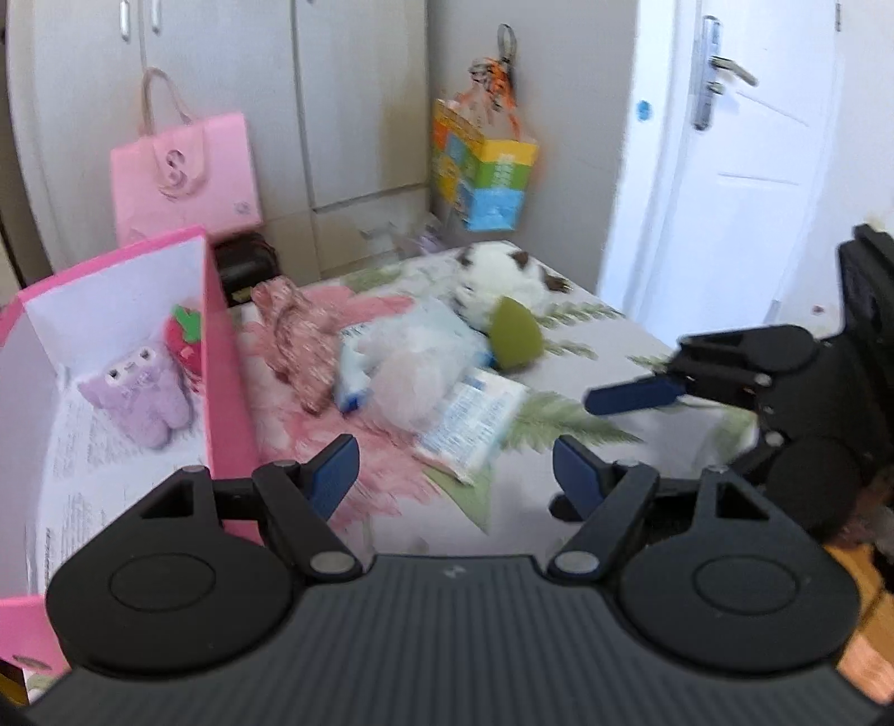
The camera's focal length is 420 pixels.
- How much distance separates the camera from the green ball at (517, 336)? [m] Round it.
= 0.30
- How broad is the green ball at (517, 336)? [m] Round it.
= 0.04
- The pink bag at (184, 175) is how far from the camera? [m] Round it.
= 0.66
